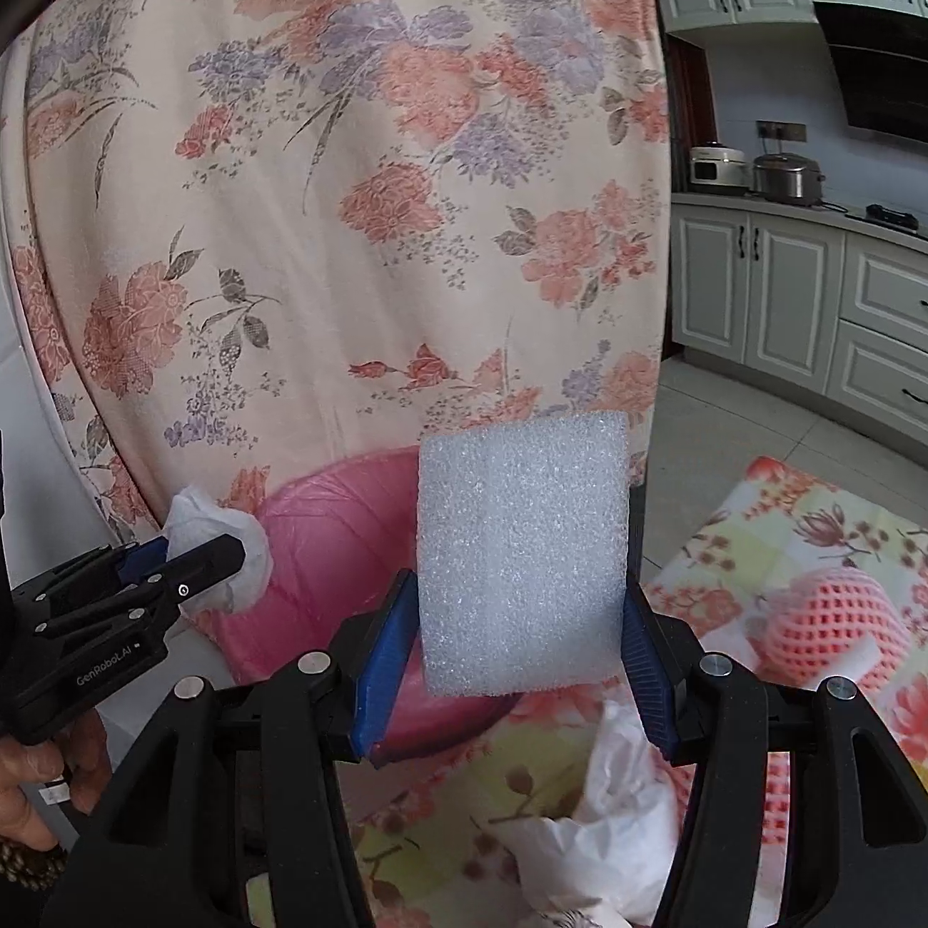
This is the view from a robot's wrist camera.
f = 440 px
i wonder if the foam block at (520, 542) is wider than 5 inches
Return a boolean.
false
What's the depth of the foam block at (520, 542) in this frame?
In this image, the depth of the foam block at (520, 542) is roughly 4.0 inches.
